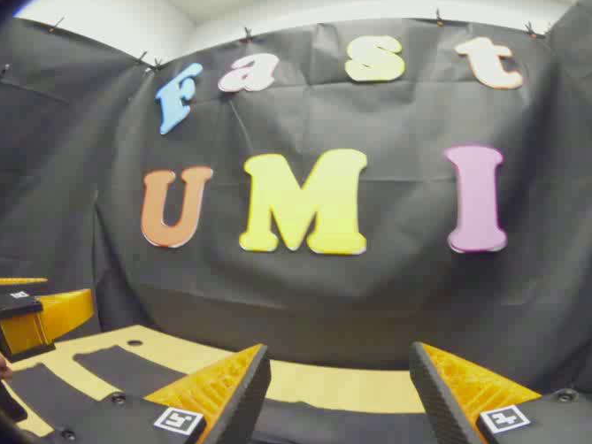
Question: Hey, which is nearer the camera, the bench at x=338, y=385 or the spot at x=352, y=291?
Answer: bench at x=338, y=385

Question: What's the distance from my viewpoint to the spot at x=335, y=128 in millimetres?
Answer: 790

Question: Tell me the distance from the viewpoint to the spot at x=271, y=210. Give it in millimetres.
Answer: 810

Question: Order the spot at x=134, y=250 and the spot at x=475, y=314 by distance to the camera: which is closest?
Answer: spot at x=475, y=314

